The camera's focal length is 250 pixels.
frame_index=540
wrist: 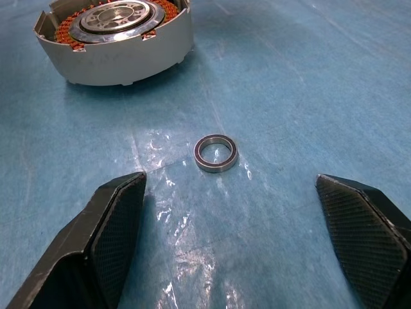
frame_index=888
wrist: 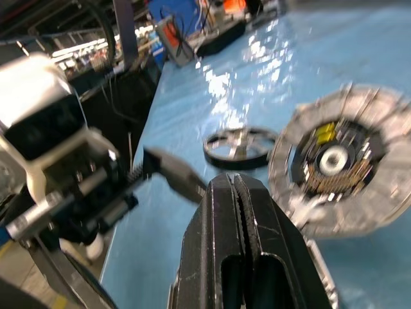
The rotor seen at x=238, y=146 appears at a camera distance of 27.2 cm.
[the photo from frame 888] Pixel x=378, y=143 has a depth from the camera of 12.9 cm.
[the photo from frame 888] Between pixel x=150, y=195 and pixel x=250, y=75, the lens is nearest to pixel x=150, y=195.
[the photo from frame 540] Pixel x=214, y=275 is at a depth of 8.8 cm.
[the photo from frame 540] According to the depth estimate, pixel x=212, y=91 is 15.0 cm from the camera.
